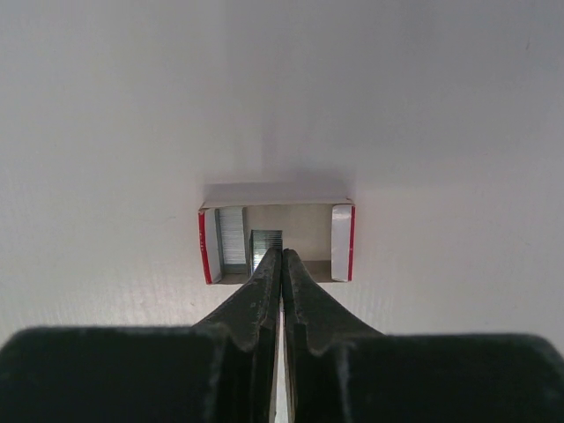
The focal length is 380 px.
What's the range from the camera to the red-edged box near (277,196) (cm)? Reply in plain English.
In camera coordinates, the red-edged box near (277,196) has a depth of 17 cm.
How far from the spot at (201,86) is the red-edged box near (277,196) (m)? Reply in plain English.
The direct distance between the red-edged box near (277,196) and the spot at (201,86) works out to 0.06 m.
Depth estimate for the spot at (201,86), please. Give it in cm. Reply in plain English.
Seen from the camera, the spot at (201,86) lies at a depth of 16 cm.
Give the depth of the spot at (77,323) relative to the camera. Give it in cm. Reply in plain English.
The estimated depth of the spot at (77,323) from the camera is 20 cm.
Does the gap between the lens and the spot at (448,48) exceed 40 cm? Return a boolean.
false
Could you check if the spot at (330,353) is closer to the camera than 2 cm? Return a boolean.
false
